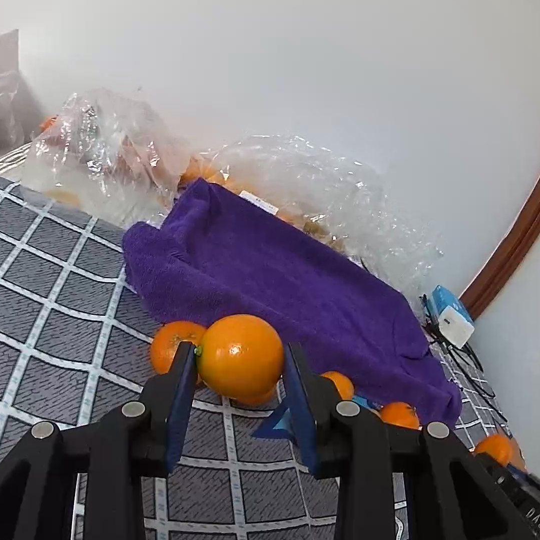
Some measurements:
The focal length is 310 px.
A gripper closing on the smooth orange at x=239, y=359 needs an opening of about 31mm.
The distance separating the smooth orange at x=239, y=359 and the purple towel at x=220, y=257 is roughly 208mm.
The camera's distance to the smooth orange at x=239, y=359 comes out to 105mm.
